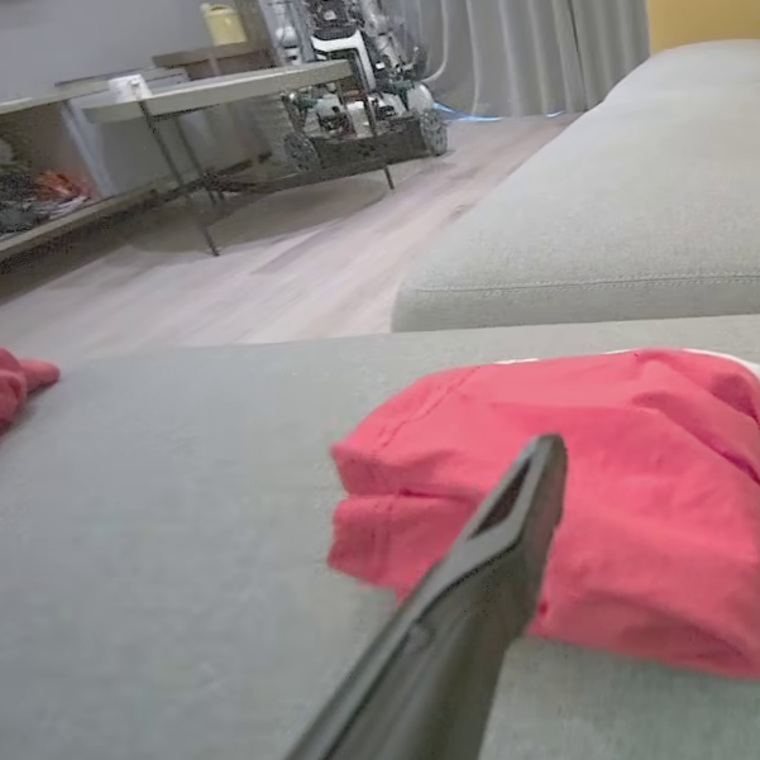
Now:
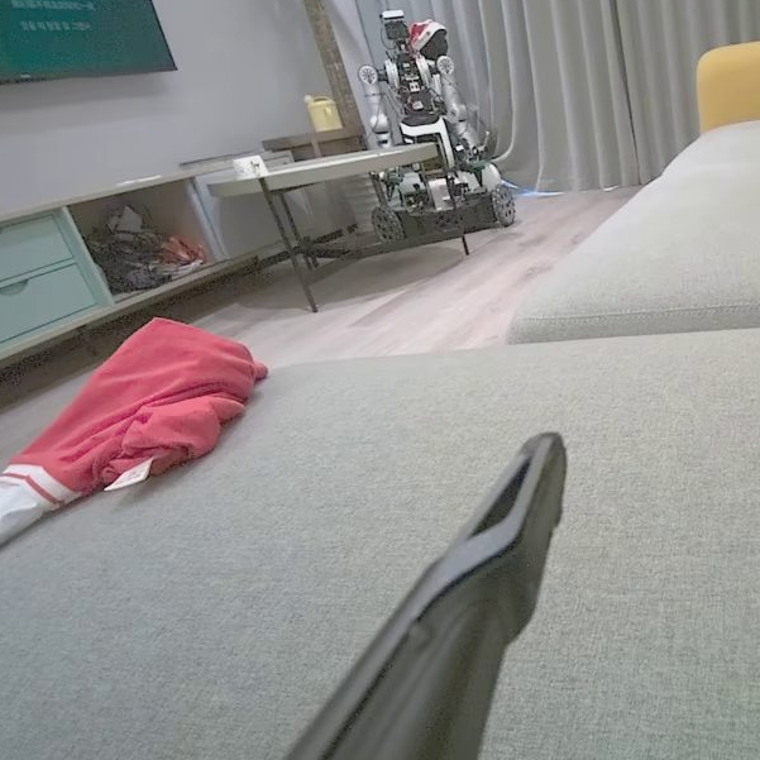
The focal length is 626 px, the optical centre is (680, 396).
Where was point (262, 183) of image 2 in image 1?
[142, 108]
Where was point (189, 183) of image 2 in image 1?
[62, 107]
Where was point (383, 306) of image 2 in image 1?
[293, 249]
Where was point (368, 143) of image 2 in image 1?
[276, 59]
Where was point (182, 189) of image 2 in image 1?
[56, 113]
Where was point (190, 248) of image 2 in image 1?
[71, 182]
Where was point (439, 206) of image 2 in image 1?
[360, 133]
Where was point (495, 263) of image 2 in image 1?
[421, 200]
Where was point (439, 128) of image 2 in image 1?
[356, 42]
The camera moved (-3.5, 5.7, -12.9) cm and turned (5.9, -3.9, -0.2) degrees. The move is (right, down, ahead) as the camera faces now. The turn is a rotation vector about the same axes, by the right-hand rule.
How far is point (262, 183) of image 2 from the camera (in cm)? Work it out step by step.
In image 1: (142, 108)
Lens distortion: too large to triangulate
Estimated depth ≈ 201.3 cm
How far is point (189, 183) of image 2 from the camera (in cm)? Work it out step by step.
In image 1: (62, 107)
Lens distortion: too large to triangulate
Estimated depth ≈ 226.6 cm
